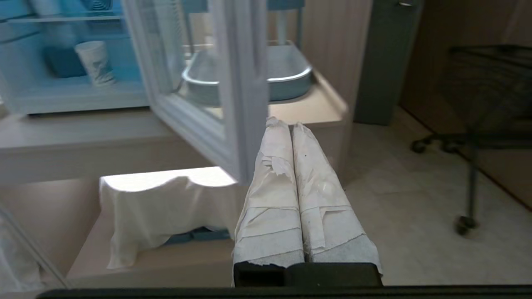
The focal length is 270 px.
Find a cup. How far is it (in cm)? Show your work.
Pixel: (91, 50)
Edges: (84, 67), (108, 60)
Apparent size = sqrt((108 - 84)^2 + (67 - 60)^2) = 25 px
Actual size ≈ 5.6 cm
Depth = focal length * actual size / apparent size = 270 * 5.6 / 25 = 60.5 cm
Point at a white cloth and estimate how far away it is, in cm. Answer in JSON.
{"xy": [161, 204], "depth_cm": 84.1}
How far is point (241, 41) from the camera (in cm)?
30.5
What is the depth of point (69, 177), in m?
0.623
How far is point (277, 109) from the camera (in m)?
0.667
